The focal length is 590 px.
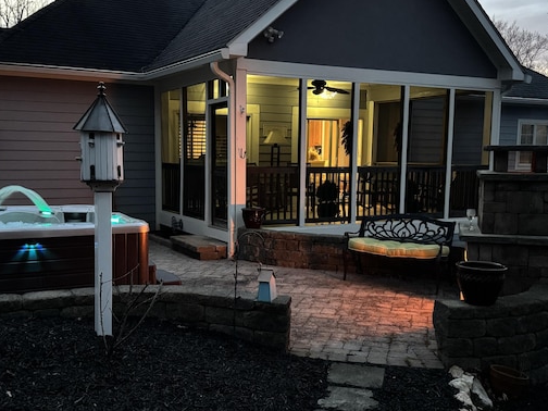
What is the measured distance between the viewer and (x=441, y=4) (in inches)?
387

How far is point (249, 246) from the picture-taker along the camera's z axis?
27.6 feet

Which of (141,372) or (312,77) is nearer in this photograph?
(141,372)

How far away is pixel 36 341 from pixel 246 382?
1504mm

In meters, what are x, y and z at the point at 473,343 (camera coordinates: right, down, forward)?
(1.51, 1.04, 4.47)

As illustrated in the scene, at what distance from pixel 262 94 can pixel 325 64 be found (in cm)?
330

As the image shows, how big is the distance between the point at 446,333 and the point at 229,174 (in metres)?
4.58

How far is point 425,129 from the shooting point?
1227 cm

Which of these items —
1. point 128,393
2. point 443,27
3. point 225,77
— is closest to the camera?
point 128,393

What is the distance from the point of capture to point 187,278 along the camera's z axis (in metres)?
7.08

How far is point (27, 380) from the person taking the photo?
345cm

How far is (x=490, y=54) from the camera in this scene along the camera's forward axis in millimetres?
10388

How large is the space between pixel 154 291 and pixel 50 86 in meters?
5.93

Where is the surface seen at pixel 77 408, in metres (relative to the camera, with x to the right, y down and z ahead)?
(-1.07, 1.11, 3.14)

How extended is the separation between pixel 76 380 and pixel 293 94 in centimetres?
971

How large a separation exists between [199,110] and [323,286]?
440 centimetres

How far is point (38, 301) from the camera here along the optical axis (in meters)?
4.58

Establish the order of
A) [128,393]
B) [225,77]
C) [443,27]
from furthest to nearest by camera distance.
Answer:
[443,27]
[225,77]
[128,393]

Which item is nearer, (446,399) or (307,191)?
(446,399)

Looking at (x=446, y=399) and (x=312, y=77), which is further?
(x=312, y=77)

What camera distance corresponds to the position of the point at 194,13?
1204 cm

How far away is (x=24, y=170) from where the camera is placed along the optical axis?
934 cm

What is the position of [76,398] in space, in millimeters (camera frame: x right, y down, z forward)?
(-1119, 1094, 3254)
